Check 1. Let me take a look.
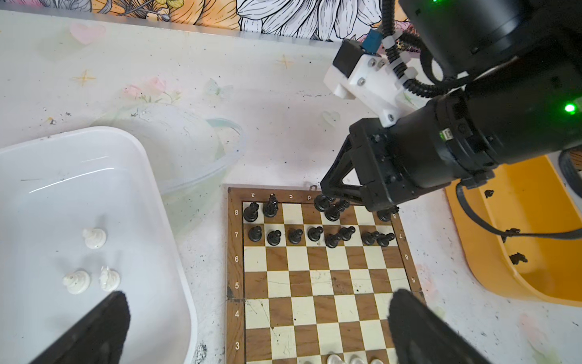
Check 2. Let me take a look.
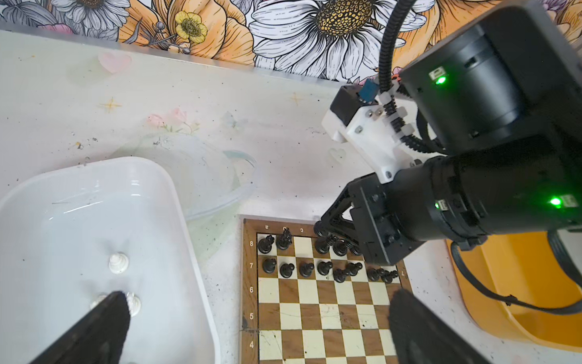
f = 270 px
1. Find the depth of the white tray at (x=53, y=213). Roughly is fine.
roughly 282 millimetres
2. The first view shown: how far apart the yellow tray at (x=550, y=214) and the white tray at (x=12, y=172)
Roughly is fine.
roughly 712 millimetres
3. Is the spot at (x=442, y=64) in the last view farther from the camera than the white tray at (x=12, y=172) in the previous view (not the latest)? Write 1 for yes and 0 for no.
0
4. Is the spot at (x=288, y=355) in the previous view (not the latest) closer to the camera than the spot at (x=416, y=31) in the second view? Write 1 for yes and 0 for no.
1
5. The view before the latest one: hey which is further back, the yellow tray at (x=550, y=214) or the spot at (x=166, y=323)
the yellow tray at (x=550, y=214)
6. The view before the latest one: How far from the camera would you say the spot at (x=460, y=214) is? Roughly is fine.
roughly 432 millimetres
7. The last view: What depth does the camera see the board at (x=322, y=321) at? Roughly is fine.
roughly 342 millimetres
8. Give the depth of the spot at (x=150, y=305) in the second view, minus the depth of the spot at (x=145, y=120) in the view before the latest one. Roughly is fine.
-63 millimetres
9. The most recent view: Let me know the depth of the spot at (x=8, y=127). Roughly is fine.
roughly 311 millimetres
